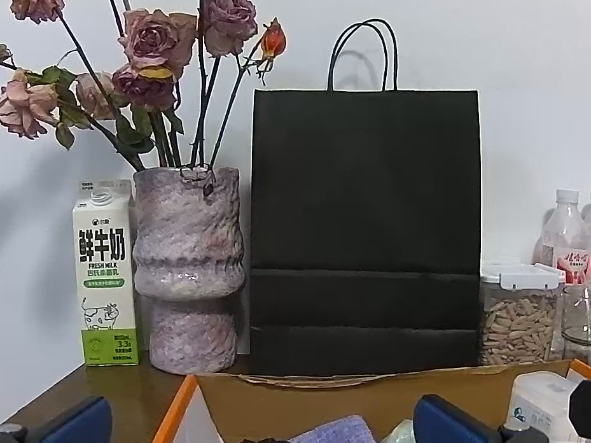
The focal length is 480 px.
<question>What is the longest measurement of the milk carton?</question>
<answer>23.2 cm</answer>
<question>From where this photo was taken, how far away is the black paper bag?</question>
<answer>50.0 cm</answer>
